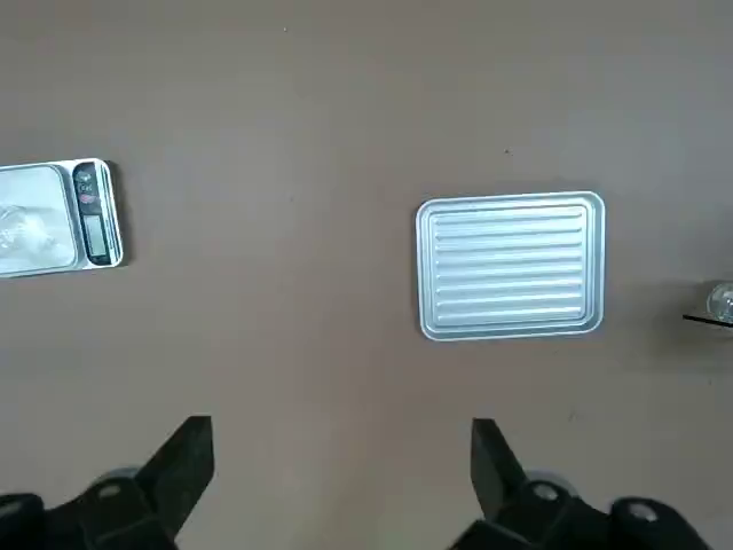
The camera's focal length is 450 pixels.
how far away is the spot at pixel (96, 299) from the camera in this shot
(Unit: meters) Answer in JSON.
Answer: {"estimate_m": 0.638}
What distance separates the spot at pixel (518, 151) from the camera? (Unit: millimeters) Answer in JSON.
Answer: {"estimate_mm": 601}
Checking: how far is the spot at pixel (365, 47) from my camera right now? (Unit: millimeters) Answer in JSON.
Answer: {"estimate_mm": 583}
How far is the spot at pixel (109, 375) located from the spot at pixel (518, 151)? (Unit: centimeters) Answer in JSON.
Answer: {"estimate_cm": 66.9}
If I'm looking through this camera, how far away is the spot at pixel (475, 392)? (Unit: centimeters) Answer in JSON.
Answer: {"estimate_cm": 65.2}
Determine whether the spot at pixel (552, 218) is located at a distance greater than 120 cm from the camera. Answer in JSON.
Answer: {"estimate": false}
